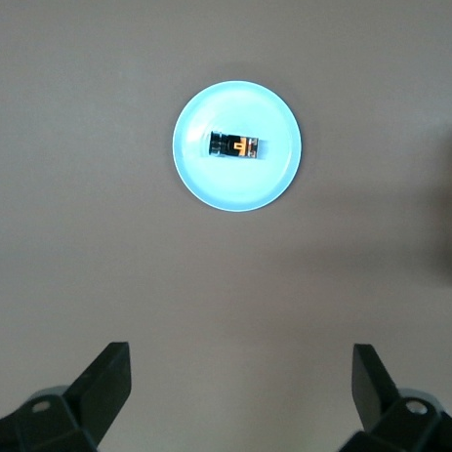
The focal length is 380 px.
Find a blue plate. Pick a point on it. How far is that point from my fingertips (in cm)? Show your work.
Where the fingertips would meet: at (241, 364), depth: about 16.4 cm
Blue plate: at (232, 107), depth: about 54.8 cm
Ahead = object depth - fingertip depth = 54.8 - 16.4 = 38.4 cm
Right of the fingertips: about -3.6 cm
Down from the fingertips: about -22.8 cm
Total distance = sqrt(ahead^2 + right^2 + down^2) = sqrt(38.4^2 + (-3.6)^2 + (-22.8)^2) = 44.8 cm
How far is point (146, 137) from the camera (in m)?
0.56
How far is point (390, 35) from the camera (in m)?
0.54
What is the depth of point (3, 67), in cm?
54.1
